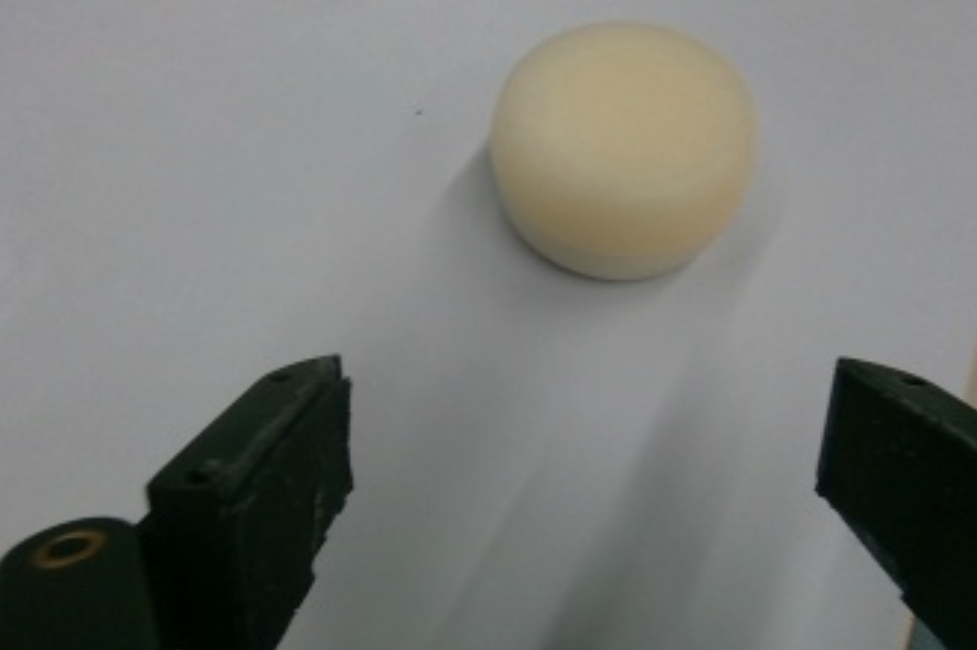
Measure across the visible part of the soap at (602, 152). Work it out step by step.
True span ~ 6.4 cm
Edges: (489, 152), (754, 152)
Span in the image = 754 - 489 = 265 px
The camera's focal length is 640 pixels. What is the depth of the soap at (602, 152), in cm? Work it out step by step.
Distance from the camera = focal length * true span / span in the image = 640 * 6.4 / 265 = 15.5 cm
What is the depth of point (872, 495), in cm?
8.4
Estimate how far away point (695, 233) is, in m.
0.150
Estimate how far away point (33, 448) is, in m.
0.153
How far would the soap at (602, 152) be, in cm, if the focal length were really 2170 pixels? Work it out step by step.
Distance from the camera = focal length * true span / span in the image = 2170 * 6.4 / 265 = 52.4 cm
